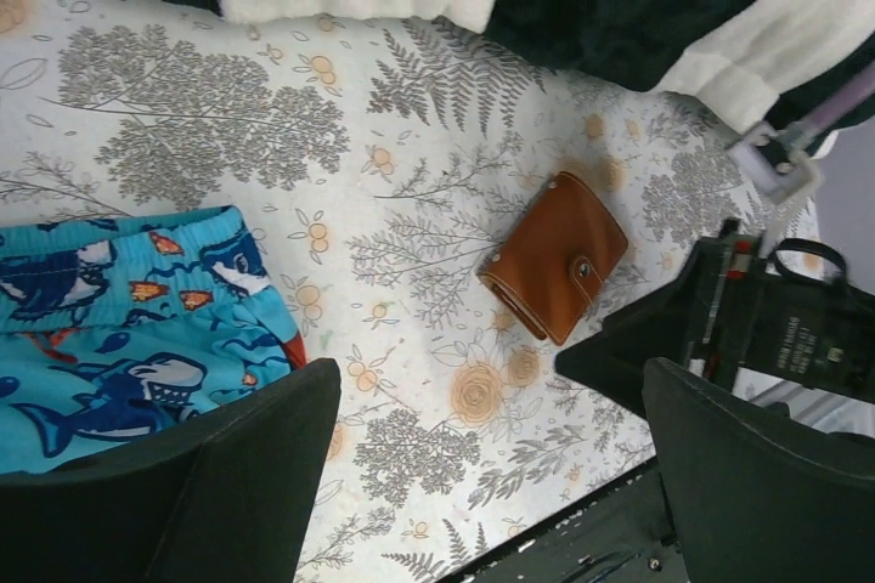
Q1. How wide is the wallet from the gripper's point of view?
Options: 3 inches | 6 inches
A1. 3 inches

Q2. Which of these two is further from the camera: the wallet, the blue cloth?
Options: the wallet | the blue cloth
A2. the wallet

